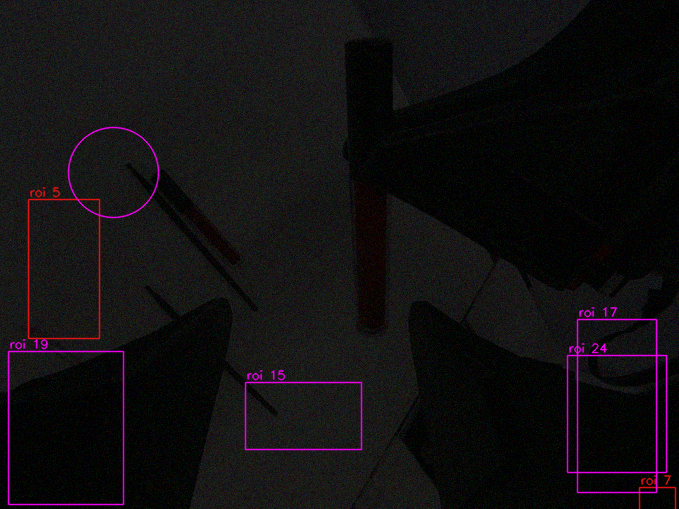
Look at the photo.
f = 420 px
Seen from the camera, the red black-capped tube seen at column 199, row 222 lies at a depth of 0.349 m.
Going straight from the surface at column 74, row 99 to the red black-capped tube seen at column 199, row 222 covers 0.128 m.
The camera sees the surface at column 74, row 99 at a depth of 0.310 m.
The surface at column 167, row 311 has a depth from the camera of 0.326 m.
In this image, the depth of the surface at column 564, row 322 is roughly 0.732 m.
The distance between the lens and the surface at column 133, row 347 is 0.097 m.
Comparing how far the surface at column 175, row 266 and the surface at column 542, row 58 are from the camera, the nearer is the surface at column 542, row 58.
